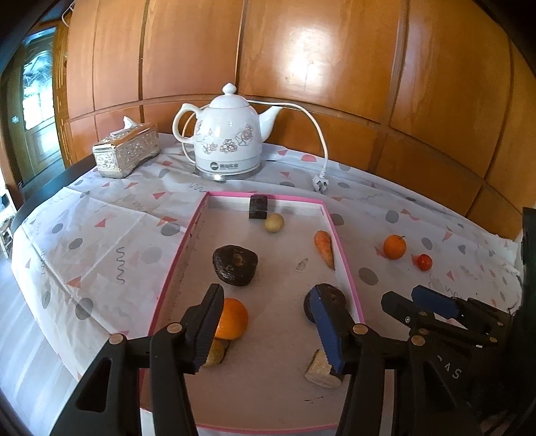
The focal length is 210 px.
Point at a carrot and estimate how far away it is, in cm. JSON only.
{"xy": [322, 239], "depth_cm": 25.8}
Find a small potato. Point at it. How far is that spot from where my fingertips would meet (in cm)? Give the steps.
Where the fingertips would meet: at (265, 287), depth ≈ 13.1 cm
Small potato: at (274, 223), depth ≈ 27.2 cm
Ahead = object depth - fingertip depth = 27.2 - 13.1 = 14.1 cm
Right of the fingertips ≈ 1.1 cm
Down from the fingertips ≈ -4.9 cm
Distance = sqrt(ahead^2 + right^2 + down^2) = sqrt(14.1^2 + 1.1^2 + (-4.9)^2) = 15.0 cm
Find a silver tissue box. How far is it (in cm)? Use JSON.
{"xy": [123, 150], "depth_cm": 36.8}
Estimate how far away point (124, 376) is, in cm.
4.6
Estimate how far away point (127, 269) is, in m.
0.213
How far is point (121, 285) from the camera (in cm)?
19.2
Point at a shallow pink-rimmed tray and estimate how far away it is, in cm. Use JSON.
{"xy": [259, 391], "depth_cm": 13.3}
